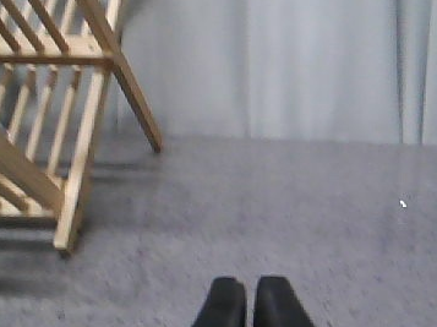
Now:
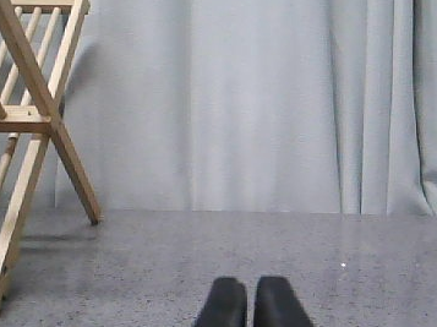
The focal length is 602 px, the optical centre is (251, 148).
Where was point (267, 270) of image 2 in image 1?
[324, 208]
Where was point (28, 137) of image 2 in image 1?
[91, 71]
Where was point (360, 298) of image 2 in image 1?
[420, 241]
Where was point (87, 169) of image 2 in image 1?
[146, 93]
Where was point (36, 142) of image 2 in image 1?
[98, 76]
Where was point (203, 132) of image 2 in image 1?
[261, 57]
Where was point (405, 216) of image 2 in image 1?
out of view
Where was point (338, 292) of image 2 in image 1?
[398, 233]
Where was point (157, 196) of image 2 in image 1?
[214, 121]
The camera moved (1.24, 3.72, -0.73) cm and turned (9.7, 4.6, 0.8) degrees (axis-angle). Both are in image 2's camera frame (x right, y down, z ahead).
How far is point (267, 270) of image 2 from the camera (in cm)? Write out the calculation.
In image 1: (324, 208)
Lens distortion: small
Corrected for the turn = (324, 208) rotated by (-9.7, -4.6, -0.8) degrees = (278, 312)
Disparity in y = 312 - 270 = 42 px
Pixels from centre = 312 - 148 = 164 px
Depth = (focal length * move down - pixels from centre * move ahead) / disparity = (602 * 3.72 - 164 * (-0.73)) / 42 = (2239.44 - (-119.72)) / 42 = 2359.16 / 42 = 56.2 cm
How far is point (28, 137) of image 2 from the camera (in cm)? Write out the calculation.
In image 1: (91, 71)
Lens distortion: small
Corrected for the turn = (91, 71) rotated by (-9.7, -4.6, -0.8) degrees = (39, 175)
Disparity in y = 175 - 137 = 38 px
Pixels from centre = 175 - 148 = 27 px
Depth = (focal length * move down - pixels from centre * move ahead) / disparity = (602 * 3.72 - 27 * (-0.73)) / 38 = (2239.44 - (-19.71)) / 38 = 2259.15 / 38 = 59.5 cm
